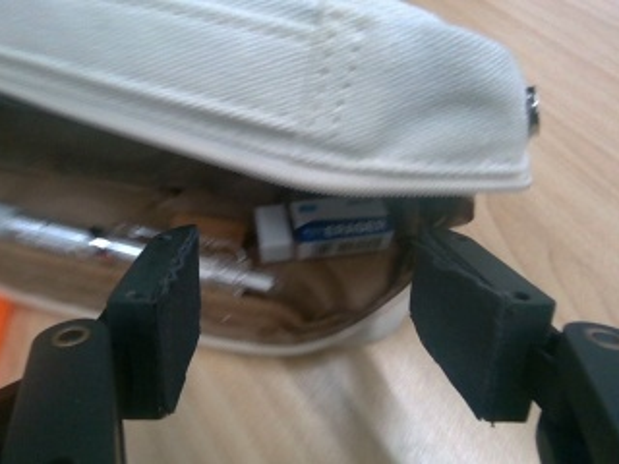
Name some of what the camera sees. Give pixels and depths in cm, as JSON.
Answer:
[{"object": "silver pen", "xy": [55, 232], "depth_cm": 13.7}, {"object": "blue sleeve", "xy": [325, 231], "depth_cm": 13.9}]

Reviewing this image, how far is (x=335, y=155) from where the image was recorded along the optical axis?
0.291 feet

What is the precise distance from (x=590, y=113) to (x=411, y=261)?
0.404 feet

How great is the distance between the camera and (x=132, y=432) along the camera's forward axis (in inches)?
4.76

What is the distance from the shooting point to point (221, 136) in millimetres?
91

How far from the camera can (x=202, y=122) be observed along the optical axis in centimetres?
9.1

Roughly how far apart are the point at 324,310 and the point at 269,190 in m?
0.048

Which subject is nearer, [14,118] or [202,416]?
[202,416]

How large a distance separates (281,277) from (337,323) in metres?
0.023

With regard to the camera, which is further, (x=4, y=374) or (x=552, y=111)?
(x=552, y=111)

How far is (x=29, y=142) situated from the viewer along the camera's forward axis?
162mm

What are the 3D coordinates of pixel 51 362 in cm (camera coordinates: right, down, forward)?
(-3.7, 1.9, 5.7)

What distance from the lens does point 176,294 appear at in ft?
0.249

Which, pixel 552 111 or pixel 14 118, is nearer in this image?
pixel 14 118

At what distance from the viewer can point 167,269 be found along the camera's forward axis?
76mm

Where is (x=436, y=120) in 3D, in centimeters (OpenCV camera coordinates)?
(2.5, -2.3, 8.8)

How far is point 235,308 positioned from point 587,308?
0.118 m

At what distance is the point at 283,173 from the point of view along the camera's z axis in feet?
0.296
